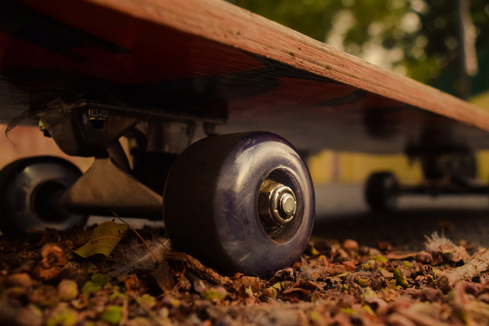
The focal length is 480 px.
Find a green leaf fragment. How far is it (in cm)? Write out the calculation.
Pixel: (103, 240)
Edges: (79, 255), (127, 224)
Size in the image = sqrt((127 - 79)^2 + (255 - 224)^2) = 57 px
True size: about 2.4 cm
Depth = focal length * true size / size in the image = 480 * 2.4 / 57 = 20.2 cm
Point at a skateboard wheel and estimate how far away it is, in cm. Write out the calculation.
Pixel: (240, 203)
Edges: (165, 188), (312, 218)
Size in the image = sqrt((312 - 165)^2 + (218 - 188)^2) = 150 px
True size: about 5.8 cm
Depth = focal length * true size / size in the image = 480 * 5.8 / 150 = 18.6 cm
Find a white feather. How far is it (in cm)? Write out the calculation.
Pixel: (139, 256)
Edges: (111, 269), (169, 243)
Size in the image = sqrt((169 - 111)^2 + (269 - 243)^2) = 64 px
True size: about 2.5 cm
Depth = focal length * true size / size in the image = 480 * 2.5 / 64 = 18.8 cm
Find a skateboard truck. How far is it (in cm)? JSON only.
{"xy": [449, 180], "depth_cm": 51.2}
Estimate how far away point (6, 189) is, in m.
0.267
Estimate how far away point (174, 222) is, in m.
0.183
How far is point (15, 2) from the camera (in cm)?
13.3
